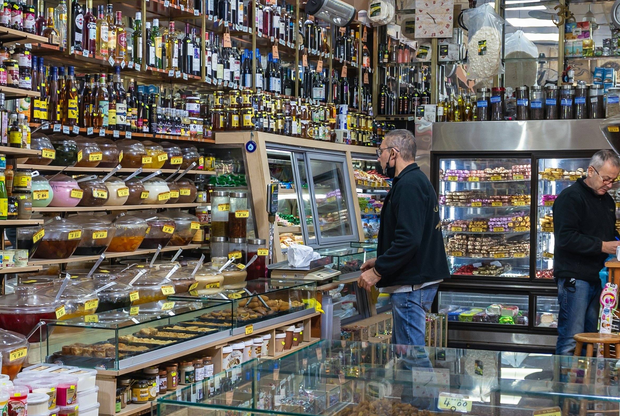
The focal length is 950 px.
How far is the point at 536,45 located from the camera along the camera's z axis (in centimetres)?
1123

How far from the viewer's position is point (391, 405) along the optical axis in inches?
117

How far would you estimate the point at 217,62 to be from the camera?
7.81 m

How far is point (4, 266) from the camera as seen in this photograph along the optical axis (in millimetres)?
5189

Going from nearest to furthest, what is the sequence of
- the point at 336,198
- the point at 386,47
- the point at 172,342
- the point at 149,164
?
the point at 172,342, the point at 149,164, the point at 336,198, the point at 386,47

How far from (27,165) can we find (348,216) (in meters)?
4.21

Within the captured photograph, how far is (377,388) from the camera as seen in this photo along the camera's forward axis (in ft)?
10.2

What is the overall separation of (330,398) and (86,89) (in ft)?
12.6

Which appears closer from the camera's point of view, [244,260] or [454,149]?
[244,260]

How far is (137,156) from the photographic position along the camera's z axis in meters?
6.50

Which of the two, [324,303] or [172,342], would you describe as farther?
[324,303]

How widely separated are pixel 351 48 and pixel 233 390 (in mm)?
8227

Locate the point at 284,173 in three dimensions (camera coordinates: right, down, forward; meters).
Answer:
(-0.22, -0.29, 8.22)

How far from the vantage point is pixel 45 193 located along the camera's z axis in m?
5.44

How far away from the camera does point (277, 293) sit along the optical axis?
6431 mm

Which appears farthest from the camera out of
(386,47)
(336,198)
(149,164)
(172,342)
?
(386,47)

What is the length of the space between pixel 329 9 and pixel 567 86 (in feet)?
8.32

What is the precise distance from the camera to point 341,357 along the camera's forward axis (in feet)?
11.8

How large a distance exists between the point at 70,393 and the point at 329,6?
6266 mm

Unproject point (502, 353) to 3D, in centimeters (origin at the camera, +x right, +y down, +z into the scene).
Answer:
(75, 57, 374)

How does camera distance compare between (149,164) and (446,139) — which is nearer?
(149,164)

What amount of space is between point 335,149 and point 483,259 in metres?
1.85

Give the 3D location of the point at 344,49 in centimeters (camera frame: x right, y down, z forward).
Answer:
(36, -171, 1057)
